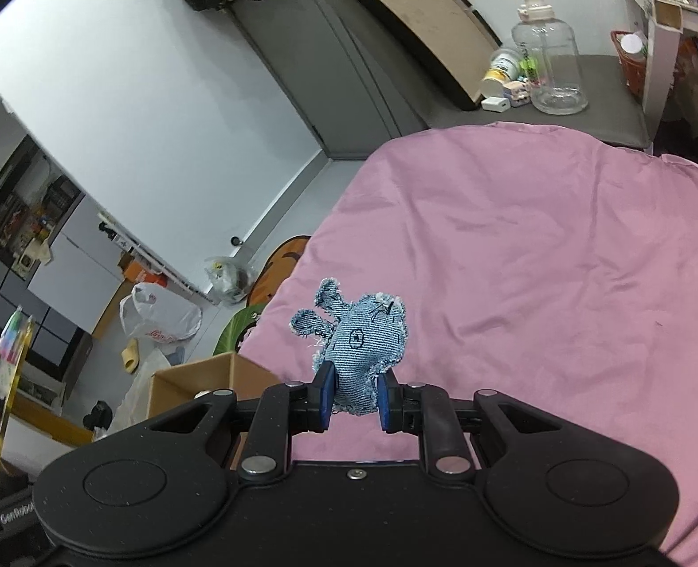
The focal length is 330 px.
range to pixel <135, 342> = 152.6 centimeters
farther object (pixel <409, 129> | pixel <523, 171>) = Pixel <409, 129>
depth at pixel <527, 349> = 26.1 centimeters
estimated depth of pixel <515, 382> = 25.1 centimeters
